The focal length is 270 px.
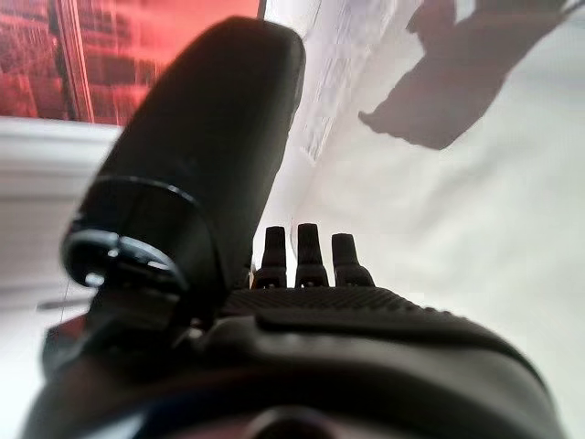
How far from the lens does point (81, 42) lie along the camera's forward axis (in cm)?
120.1

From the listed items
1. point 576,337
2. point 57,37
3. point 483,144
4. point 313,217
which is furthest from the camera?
point 57,37

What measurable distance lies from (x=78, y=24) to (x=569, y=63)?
1577mm

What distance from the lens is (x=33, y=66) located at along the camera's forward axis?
117.7 cm

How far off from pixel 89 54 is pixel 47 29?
161 mm

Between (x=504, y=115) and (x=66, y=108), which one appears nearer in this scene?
(x=504, y=115)

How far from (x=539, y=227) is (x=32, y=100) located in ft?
5.74

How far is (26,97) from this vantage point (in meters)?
1.24

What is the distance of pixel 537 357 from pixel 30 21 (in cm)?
171.0

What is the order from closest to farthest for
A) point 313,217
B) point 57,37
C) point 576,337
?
point 576,337 → point 313,217 → point 57,37

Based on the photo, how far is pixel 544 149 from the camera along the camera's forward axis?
0.22 m

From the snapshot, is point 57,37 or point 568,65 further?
point 57,37

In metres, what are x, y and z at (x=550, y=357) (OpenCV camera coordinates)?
(0.214, 0.106, 0.206)

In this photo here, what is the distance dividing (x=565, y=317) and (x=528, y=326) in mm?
26

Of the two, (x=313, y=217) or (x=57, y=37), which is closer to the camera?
(x=313, y=217)

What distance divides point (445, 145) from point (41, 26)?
5.089ft

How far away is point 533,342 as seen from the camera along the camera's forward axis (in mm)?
217

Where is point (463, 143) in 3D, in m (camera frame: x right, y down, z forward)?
(0.199, -0.077, 0.286)

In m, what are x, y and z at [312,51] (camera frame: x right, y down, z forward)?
(0.215, -0.865, 1.441)

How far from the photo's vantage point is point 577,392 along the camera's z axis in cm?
19.0

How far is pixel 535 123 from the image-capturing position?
0.762ft

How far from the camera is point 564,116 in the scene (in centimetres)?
21.6

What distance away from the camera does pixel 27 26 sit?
1.09 metres
